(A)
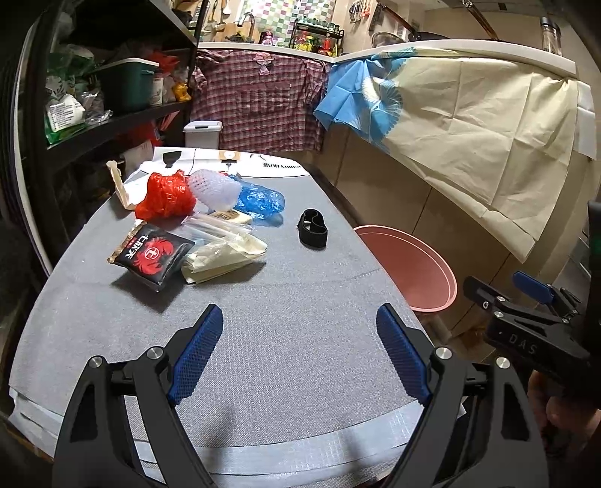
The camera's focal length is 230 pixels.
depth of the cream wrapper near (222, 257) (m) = 0.236
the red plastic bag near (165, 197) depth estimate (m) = 0.284
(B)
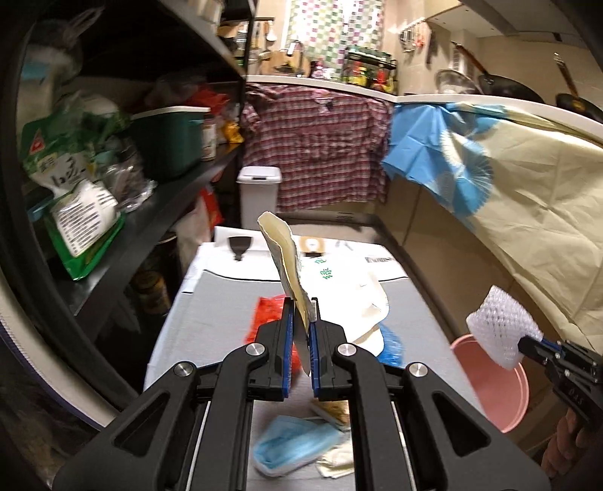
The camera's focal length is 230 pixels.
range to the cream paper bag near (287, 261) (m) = 0.120
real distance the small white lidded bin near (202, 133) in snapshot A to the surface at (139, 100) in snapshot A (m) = 0.503
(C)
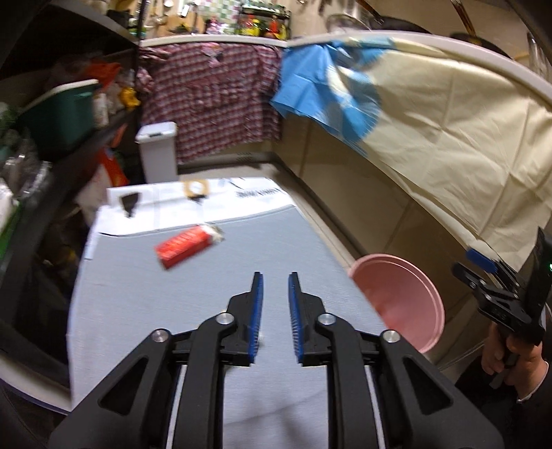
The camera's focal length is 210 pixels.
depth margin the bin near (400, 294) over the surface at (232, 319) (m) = 0.388
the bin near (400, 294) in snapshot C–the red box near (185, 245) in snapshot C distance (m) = 0.512
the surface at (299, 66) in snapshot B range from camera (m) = 1.236
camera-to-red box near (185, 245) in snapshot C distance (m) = 0.325
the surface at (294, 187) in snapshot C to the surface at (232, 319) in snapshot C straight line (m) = 1.165
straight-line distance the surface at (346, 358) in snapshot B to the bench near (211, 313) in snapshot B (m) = 0.325
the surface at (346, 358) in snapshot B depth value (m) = 0.074
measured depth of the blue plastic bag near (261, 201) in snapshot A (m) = 0.365
